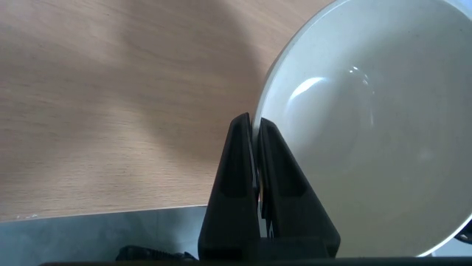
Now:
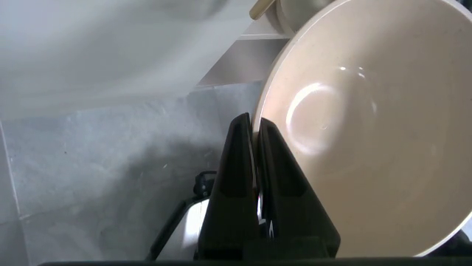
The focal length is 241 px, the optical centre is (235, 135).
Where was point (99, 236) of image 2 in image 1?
out of view
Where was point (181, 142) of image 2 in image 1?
[115, 218]
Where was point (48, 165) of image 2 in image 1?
out of view
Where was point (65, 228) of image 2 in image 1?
out of view
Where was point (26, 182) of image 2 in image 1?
out of view
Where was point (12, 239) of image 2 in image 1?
out of view
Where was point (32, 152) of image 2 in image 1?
out of view
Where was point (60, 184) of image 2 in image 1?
out of view
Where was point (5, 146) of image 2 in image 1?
out of view
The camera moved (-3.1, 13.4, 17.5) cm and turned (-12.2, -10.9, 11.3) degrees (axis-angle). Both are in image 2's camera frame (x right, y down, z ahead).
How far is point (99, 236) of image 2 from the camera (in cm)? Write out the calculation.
In image 1: out of view, so can't triangulate
Depth by eye ≈ 63.5 cm
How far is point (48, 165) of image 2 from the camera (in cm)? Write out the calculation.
In image 1: out of view, so can't triangulate
Depth by eye ≈ 58.7 cm
